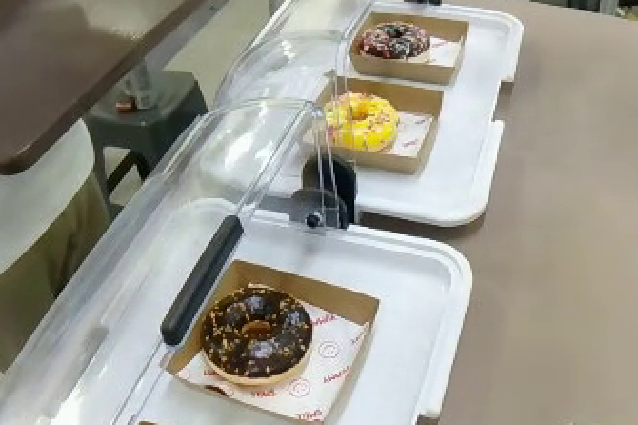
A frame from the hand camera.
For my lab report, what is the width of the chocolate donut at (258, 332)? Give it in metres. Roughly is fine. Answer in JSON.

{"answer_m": 0.09}

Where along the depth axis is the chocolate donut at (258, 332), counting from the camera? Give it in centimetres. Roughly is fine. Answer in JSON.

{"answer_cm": 56}

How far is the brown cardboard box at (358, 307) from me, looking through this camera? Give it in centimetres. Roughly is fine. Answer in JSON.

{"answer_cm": 59}

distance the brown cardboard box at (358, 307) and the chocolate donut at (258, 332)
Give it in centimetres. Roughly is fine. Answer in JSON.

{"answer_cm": 9}

